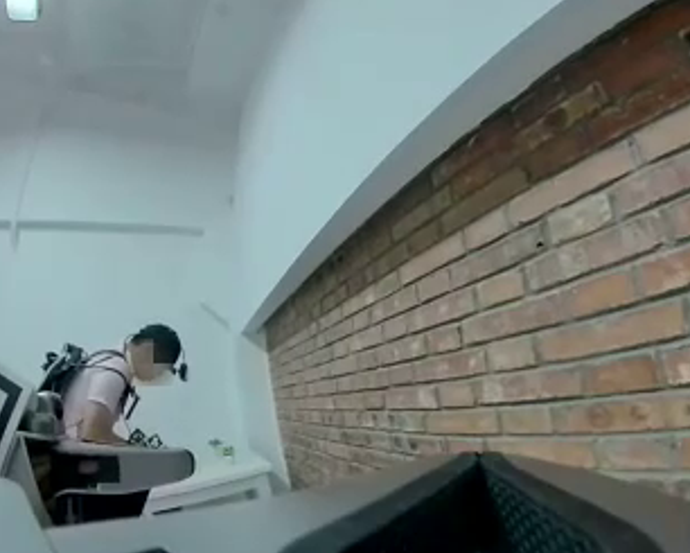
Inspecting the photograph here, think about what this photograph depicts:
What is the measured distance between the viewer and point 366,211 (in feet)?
2.808

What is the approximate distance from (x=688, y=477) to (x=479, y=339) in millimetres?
410

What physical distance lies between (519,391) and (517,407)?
1.20 inches

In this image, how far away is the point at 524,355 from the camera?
486mm

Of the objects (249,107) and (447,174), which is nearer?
(447,174)

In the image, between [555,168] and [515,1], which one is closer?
[515,1]

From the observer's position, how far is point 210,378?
2117 mm

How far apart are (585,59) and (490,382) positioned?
576mm

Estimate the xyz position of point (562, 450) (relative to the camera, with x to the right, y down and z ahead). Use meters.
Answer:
(0.311, 0.274, 0.408)

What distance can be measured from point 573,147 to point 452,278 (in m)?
0.343

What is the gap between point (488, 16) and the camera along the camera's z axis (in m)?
0.403

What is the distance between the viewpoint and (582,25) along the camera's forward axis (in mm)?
317

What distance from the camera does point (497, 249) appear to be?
0.549m

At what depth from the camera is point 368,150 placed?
70.1 cm

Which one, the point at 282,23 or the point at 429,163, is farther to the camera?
the point at 282,23

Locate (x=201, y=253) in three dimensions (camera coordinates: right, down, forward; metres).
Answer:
(-0.942, -0.147, 2.364)

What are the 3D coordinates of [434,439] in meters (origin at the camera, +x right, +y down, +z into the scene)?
(0.178, 0.366, 0.704)

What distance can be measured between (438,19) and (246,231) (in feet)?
5.220

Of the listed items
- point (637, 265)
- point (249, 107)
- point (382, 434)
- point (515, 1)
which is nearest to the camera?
point (637, 265)

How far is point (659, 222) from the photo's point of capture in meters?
0.292

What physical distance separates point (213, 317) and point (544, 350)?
2.126 m

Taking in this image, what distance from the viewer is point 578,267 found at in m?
0.401

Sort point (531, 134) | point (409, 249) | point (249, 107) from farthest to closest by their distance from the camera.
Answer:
1. point (249, 107)
2. point (409, 249)
3. point (531, 134)
